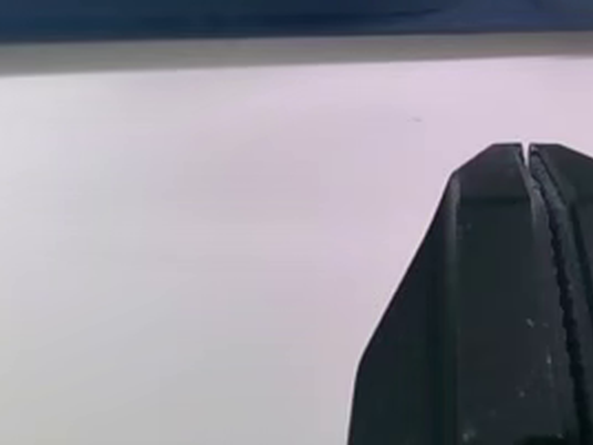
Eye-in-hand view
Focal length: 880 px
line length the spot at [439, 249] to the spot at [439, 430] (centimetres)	1.8
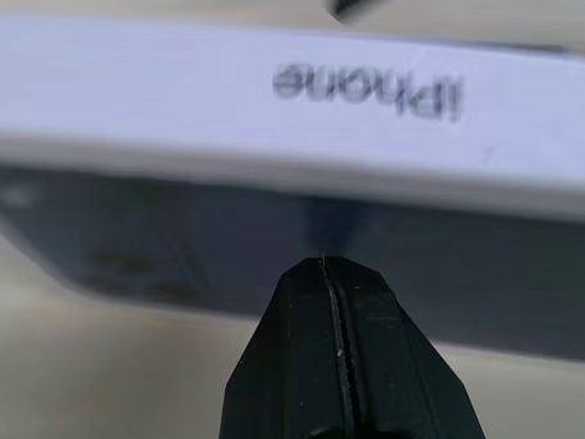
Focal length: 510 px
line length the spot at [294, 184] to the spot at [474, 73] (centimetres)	3.1
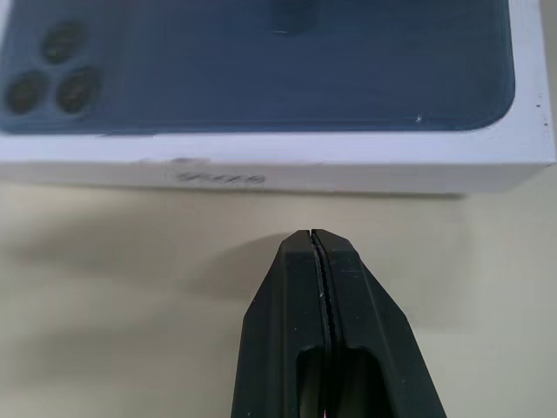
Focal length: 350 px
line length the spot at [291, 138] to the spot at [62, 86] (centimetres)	7.7
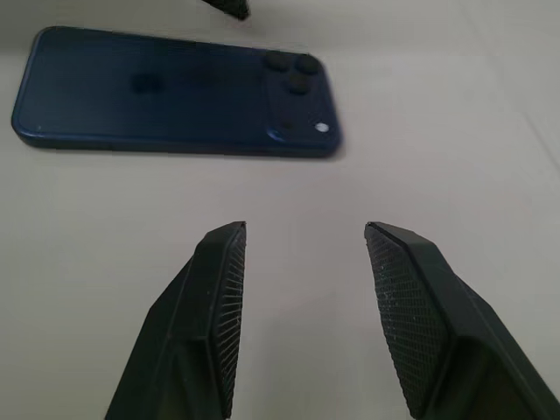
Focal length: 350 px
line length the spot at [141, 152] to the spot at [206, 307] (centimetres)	11.9
